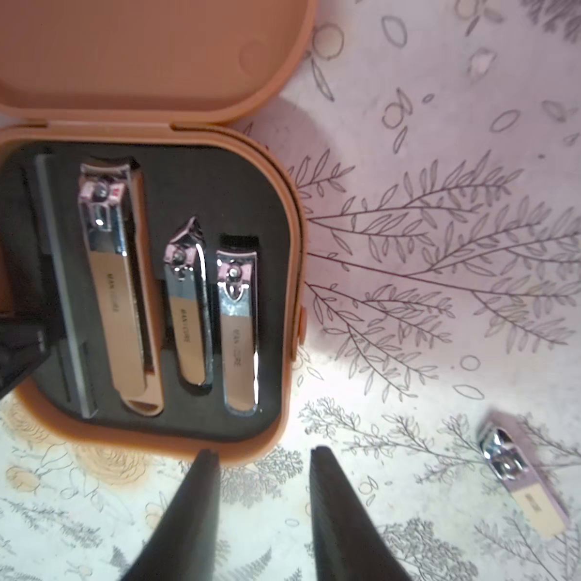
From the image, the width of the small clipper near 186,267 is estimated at 14 mm.
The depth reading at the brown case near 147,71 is 92 mm.
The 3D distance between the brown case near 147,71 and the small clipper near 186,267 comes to 53 mm.
